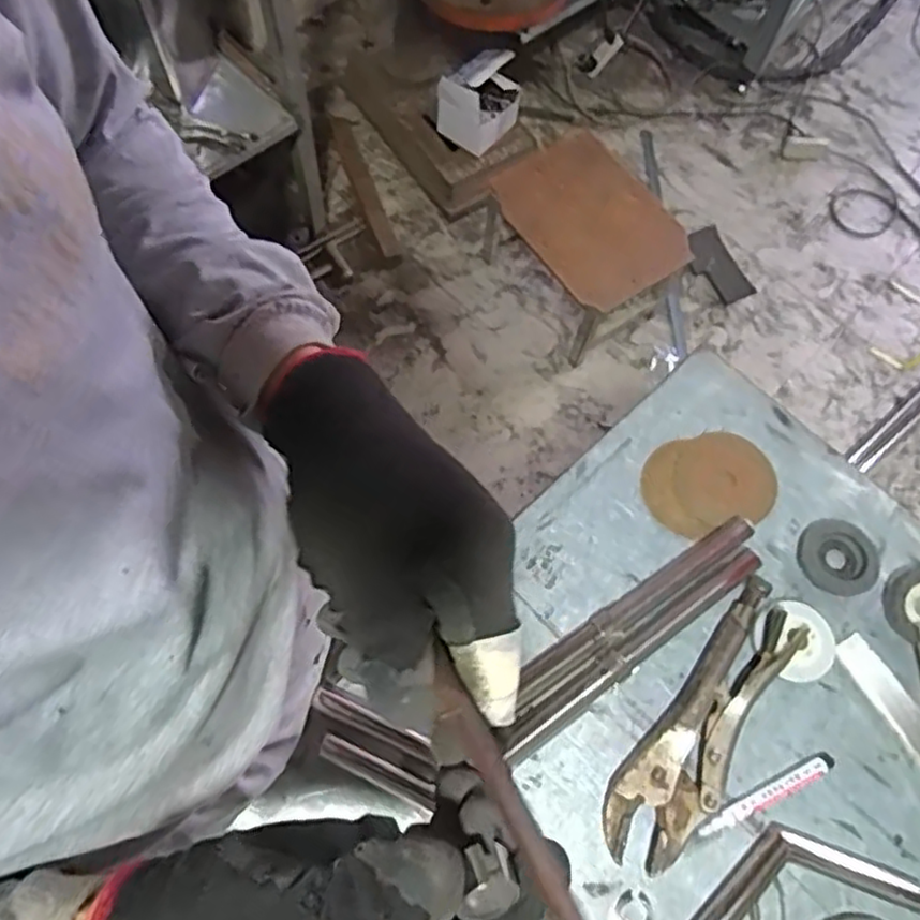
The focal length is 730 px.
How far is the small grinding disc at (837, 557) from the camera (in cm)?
57.2
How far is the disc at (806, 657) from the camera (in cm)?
54.9
